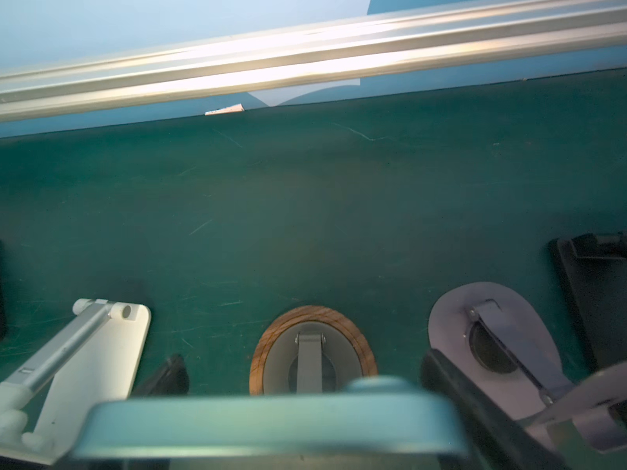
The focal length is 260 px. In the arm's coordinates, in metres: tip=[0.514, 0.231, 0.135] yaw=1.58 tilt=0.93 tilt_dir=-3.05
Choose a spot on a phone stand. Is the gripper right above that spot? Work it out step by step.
Phone stand: pixel (312, 349)
Where the gripper would land: (295, 366)
Gap right in the picture ≈ 0.000 m
Gap up in the picture ≈ 0.005 m
Picture right, in the arm's axes = (cos(yaw), sin(yaw)) = (cos(1.58), sin(1.58)) = (-0.009, 1.000)
Picture up, in the arm's axes = (-sin(yaw), cos(yaw)) = (-1.000, -0.009)
Move = gap right · picture right + gap up · picture up = 0.000 · (-0.009, 1.000) + 0.005 · (-1.000, -0.009) = (-0.005, 0.000) m
Target = tip + move = (0.514, 0.231) + (-0.005, 0.000) = (0.509, 0.231) m
Distance to move = √((-0.005)² + 0.000²) = 0.005 m
Lined up (within 0.02 m)? 0.005 < 0.02, so yes
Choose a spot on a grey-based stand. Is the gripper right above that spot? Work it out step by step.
Grey-based stand: pixel (450, 313)
Where the gripper would land: (295, 366)
Gap right in the picture ≈ 0.105 m
Gap up in the picture ≈ 0.028 m
Picture right, in the arm's axes = (cos(yaw), sin(yaw)) = (cos(1.58), sin(1.58)) = (-0.009, 1.000)
Picture up, in the arm's axes = (-sin(yaw), cos(yaw)) = (-1.000, -0.009)
Move = gap right · picture right + gap up · picture up = 0.105 · (-0.009, 1.000) + 0.028 · (-1.000, -0.009) = (-0.029, 0.105) m
Target = tip + move = (0.514, 0.231) + (-0.029, 0.105) = (0.485, 0.336) m
Distance to move = √((-0.029)² + 0.105²) = 0.109 m
Lined up (within 0.02 m)? 0.109 ≥ 0.02, so no
